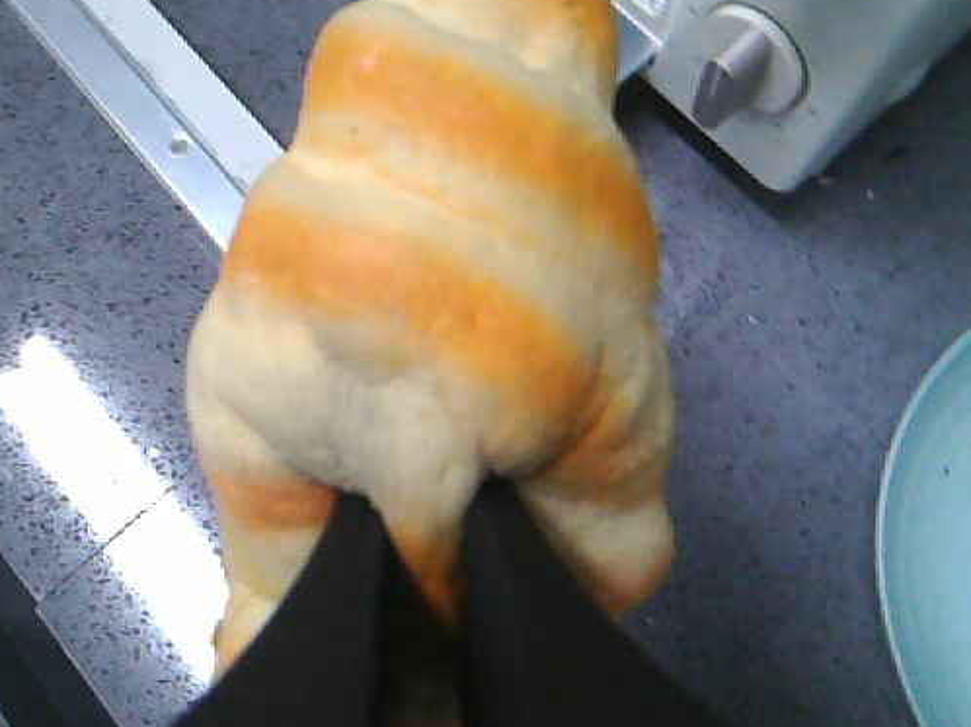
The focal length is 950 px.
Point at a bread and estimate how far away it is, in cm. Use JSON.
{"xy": [427, 322], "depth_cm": 10.9}
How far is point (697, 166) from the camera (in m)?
0.365
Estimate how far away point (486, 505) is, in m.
0.104
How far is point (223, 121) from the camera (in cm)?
34.1
